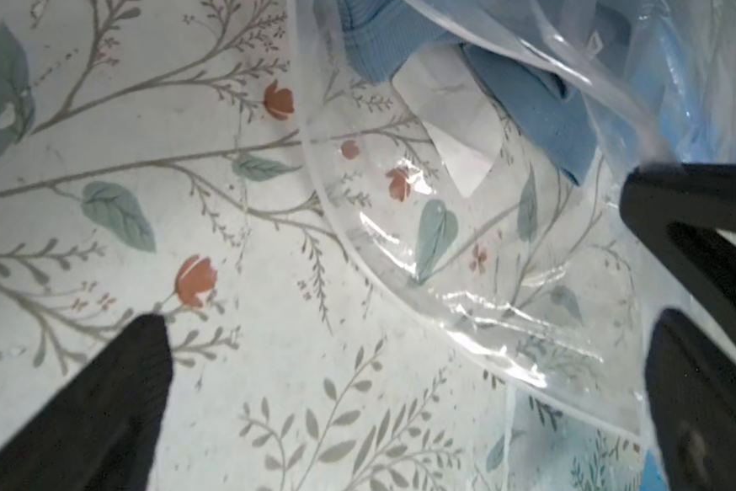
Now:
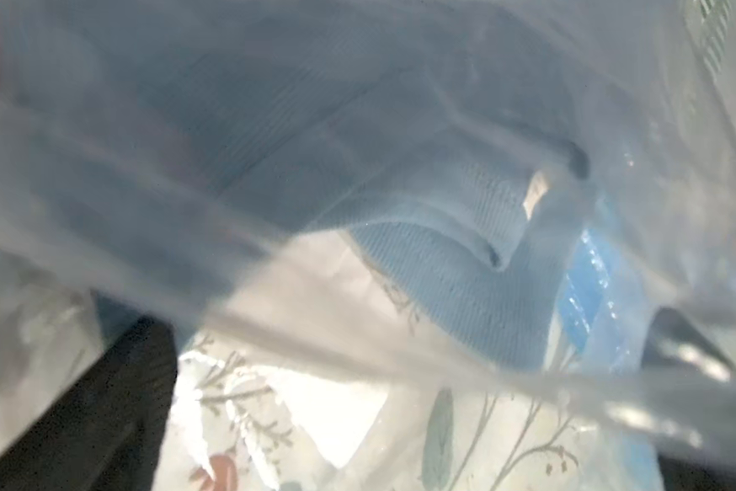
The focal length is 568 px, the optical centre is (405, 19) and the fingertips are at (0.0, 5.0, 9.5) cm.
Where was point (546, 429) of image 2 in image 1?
[603, 237]
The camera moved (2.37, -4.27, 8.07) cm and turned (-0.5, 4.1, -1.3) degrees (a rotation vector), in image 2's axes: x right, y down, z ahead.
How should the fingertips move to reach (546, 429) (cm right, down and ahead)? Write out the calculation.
Same point in image 1: (603, 237)
Lens distortion: small
Without the rotation = (603, 237) rotated by (0.5, -4.1, 1.3) degrees = (553, 231)
Shift in y = 231 - 429 = -198 px
Pixels from centre = 231 - 19 = 212 px
Depth = (focal length · move down - pixels from centre · move ahead) / shift = (568 · (-4.27) - 212 · 8.07) / (-198) = (-2425.36 - 1710.84) / (-198) = -4136.2 / (-198) = 20.9 cm
Right of the camera ≈ 5.2 cm
Down from the camera ≈ 14.2 cm
Offset = (right, down, depth) - fingertips = (5.2, 14.2, 20.9) - (0.0, 5.0, 9.5) = (5.2, 9.2, 11.4) cm
Is that point where the fingertips would close? no
